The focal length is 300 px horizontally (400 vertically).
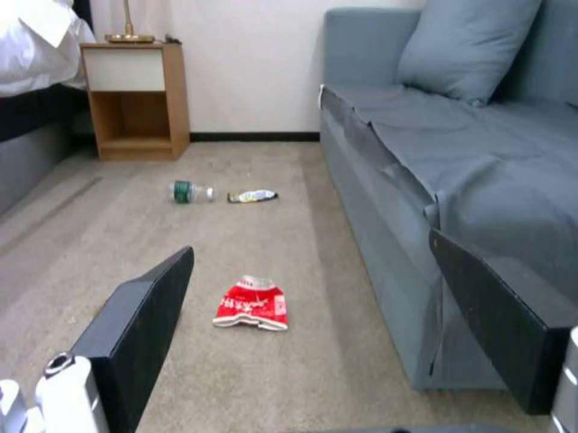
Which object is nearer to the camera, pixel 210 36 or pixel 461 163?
pixel 461 163

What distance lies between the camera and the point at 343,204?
1.086 meters

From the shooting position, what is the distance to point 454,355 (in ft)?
1.428

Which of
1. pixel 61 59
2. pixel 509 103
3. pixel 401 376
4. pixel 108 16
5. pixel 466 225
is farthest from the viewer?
pixel 108 16

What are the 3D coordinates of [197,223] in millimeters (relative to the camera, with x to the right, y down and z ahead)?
(-319, 26, 1035)

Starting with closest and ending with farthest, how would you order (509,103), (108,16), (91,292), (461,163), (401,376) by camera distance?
(461,163)
(401,376)
(91,292)
(509,103)
(108,16)

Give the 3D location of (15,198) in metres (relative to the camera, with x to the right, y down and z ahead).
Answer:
(-1.044, -0.044, 1.129)

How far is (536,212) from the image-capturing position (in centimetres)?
38.0

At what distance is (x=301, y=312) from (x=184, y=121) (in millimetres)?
1330

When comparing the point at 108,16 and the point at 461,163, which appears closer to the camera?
the point at 461,163

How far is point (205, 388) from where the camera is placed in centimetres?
54.2

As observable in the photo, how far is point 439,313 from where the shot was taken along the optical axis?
431 millimetres

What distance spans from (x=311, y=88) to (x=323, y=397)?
1498mm

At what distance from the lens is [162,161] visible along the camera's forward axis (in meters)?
1.553

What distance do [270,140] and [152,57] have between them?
737 millimetres

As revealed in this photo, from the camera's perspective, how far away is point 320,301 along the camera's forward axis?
2.402ft

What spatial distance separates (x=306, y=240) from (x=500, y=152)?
1.809ft

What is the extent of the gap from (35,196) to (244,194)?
84.5cm

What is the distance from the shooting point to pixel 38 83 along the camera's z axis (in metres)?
1.168

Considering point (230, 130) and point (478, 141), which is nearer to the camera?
point (478, 141)

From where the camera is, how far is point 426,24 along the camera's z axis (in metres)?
1.343

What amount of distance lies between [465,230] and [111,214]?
1122mm

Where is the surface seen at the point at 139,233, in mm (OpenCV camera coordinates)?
(-493, 50, 978)
